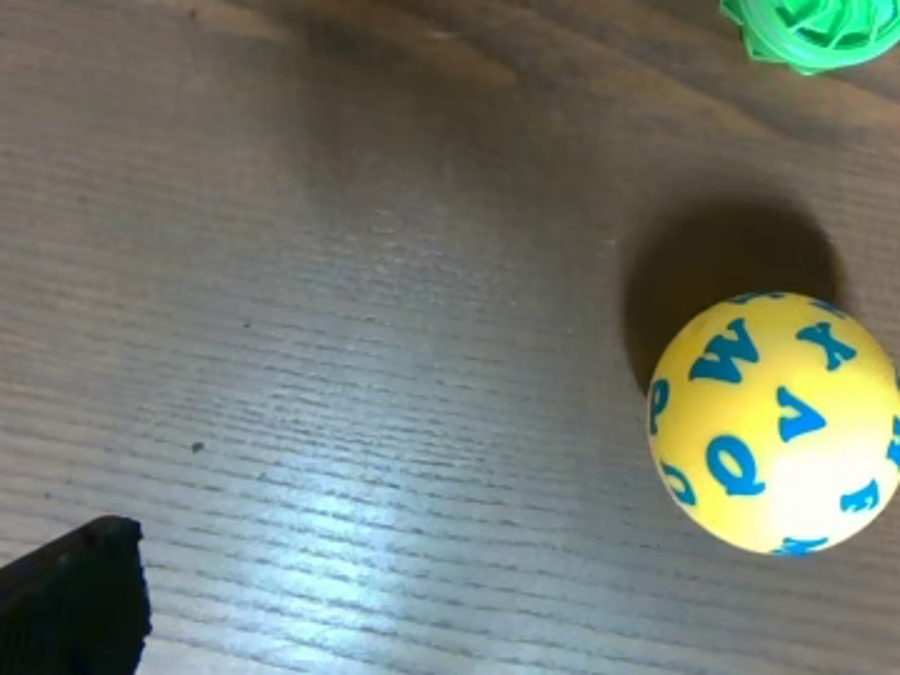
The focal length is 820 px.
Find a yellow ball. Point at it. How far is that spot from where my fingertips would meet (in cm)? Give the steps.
Where the fingertips would meet: at (513, 564), depth ≈ 9.5 cm
Yellow ball: at (778, 408), depth ≈ 18.2 cm
Forward = object depth - fingertip depth = 18.2 - 9.5 = 8.7 cm
Right of the fingertips ≈ 5.8 cm
Down from the fingertips ≈ -0.4 cm
Total distance = √(forward² + right² + down²) = √(8.7² + 5.8² + (-0.4)²) = 10.5 cm
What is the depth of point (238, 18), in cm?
21.9
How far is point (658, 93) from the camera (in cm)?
23.3
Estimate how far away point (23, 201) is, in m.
0.218
